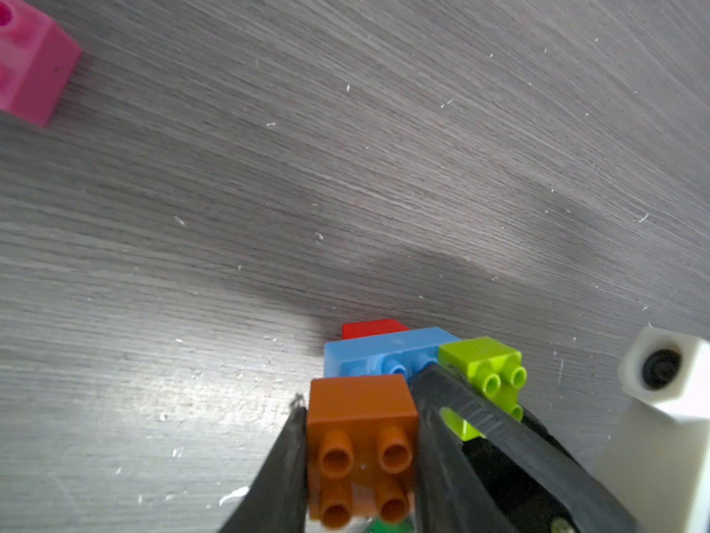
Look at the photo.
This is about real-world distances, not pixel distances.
distance from the spot at 214,166 to the spot at 247,349 is roughly 8.1 cm
From the viewpoint of this photo, the spot at 669,102 is 23.7 cm away.
In camera coordinates, the spot at 259,276 has a depth of 14.3 cm.
From the spot at 259,276 to the spot at 119,43 it is 10.1 cm.
The depth at the spot at 432,269 is 17.6 cm.
